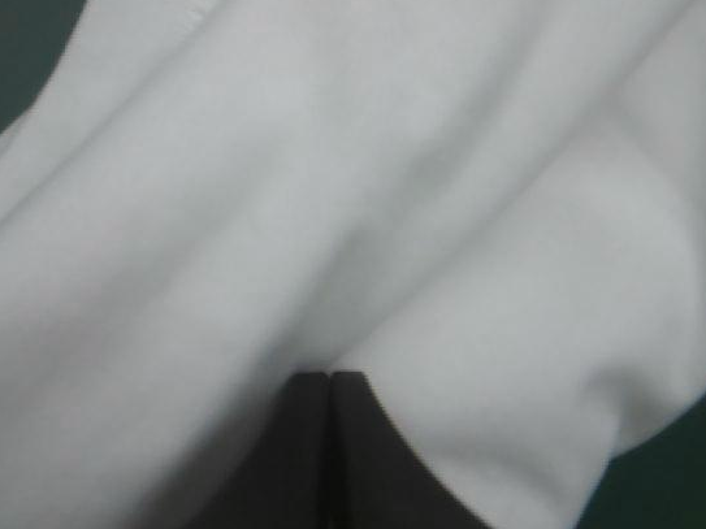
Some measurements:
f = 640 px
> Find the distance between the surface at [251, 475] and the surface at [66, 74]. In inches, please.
2.9
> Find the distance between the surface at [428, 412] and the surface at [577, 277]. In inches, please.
1.8
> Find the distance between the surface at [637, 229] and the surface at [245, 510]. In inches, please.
4.5
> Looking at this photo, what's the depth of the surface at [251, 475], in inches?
3.2
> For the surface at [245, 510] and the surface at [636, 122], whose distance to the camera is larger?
surface at [636, 122]
